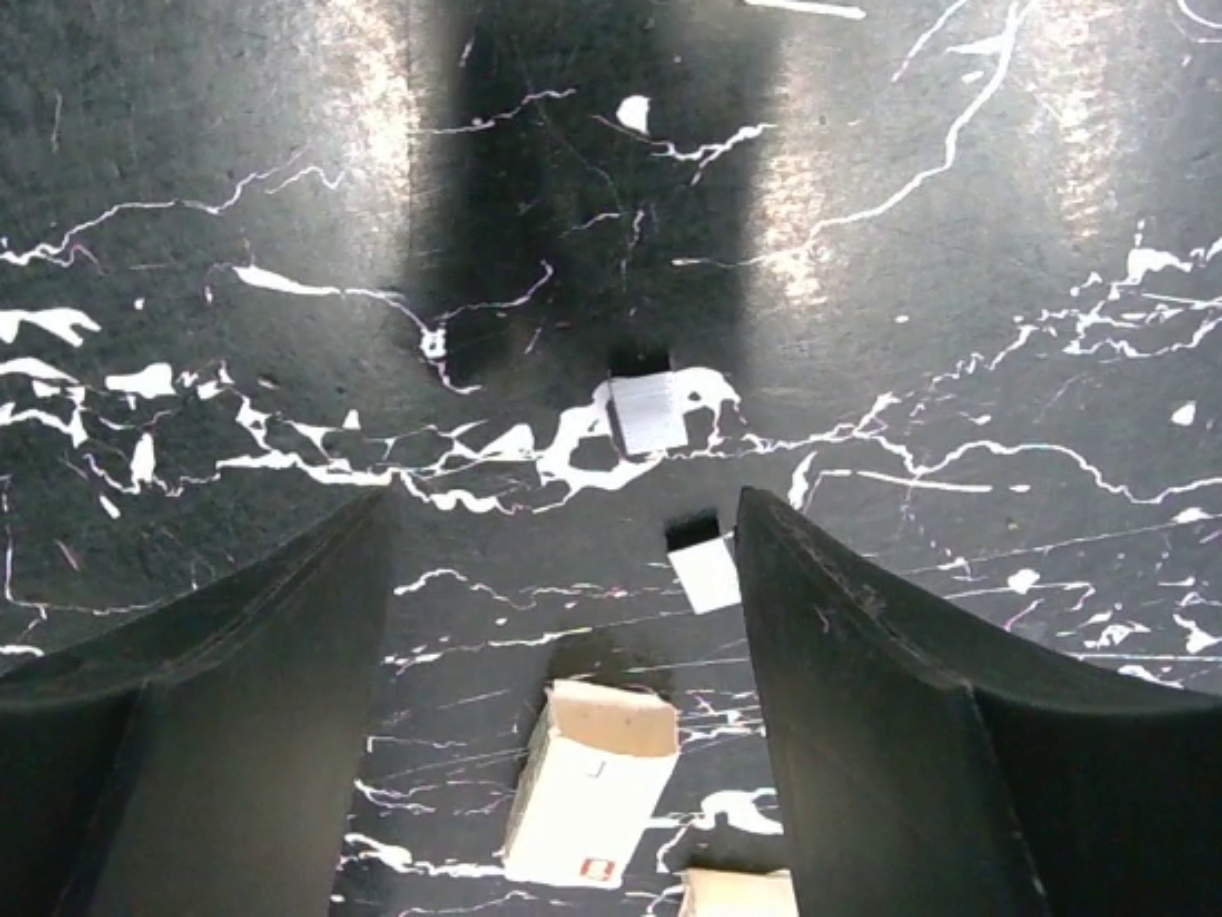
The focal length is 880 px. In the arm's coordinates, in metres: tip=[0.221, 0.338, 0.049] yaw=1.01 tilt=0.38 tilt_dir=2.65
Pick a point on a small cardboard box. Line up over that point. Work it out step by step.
Small cardboard box: at (590, 784)
Spot straight below the gripper: (570, 415)
Offset right in the picture ≈ 0.006 m
Offset up in the picture ≈ -0.092 m
Picture right, in the arm's axes = (cos(yaw), sin(yaw)) = (cos(1.01), sin(1.01)) = (0.532, 0.847)
Picture up, in the arm's axes = (-sin(yaw), cos(yaw)) = (-0.847, 0.532)
Move = offset right * picture right + offset up * picture up = 0.006 * (0.532, 0.847) + (-0.092) * (-0.847, 0.532) = (0.081, -0.044) m
Goal = tip + move = (0.221, 0.338) + (0.081, -0.044) = (0.302, 0.294) m
Distance to move = sqrt(0.081^2 + (-0.044)^2) = 0.092 m
Already lined up (within 0.02 m)? 0.092 >= 0.02, so no
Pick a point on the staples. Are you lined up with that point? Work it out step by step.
Staples: at (646, 410)
Spot straight below the gripper: (570, 415)
Offset right in the picture ≈ 0.016 m
Offset up in the picture ≈ 0.005 m
Picture right, in the arm's axes = (cos(yaw), sin(yaw)) = (cos(1.01), sin(1.01)) = (0.532, 0.847)
Picture up, in the arm's axes = (-sin(yaw), cos(yaw)) = (-0.847, 0.532)
Move = offset right * picture right + offset up * picture up = 0.016 * (0.532, 0.847) + 0.005 * (-0.847, 0.532) = (0.004, 0.016) m
Goal = tip + move = (0.221, 0.338) + (0.004, 0.016) = (0.225, 0.354) m
Distance to move = sqrt(0.004^2 + 0.016^2) = 0.016 m
Lined up (within 0.02 m)? 0.016 < 0.02, so yes
